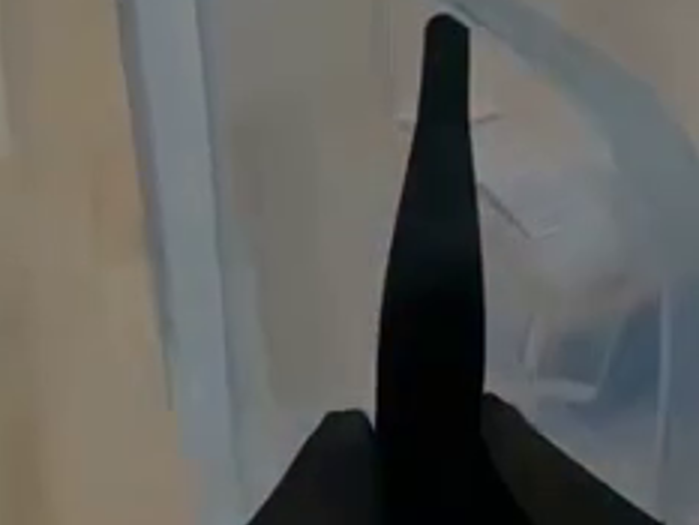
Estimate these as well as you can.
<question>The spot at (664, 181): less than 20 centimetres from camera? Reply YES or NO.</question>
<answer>NO</answer>
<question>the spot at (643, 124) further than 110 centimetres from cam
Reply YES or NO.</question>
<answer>NO</answer>
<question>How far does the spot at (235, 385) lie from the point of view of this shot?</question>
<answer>47.9 centimetres</answer>
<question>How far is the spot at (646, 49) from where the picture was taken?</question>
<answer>45.5 centimetres</answer>
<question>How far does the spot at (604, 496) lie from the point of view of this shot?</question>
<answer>8.2 centimetres</answer>
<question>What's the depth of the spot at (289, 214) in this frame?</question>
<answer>48.7 centimetres</answer>
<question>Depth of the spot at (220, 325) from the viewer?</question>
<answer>48.7 centimetres</answer>
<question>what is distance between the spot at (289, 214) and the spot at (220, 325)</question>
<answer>6.5 centimetres</answer>
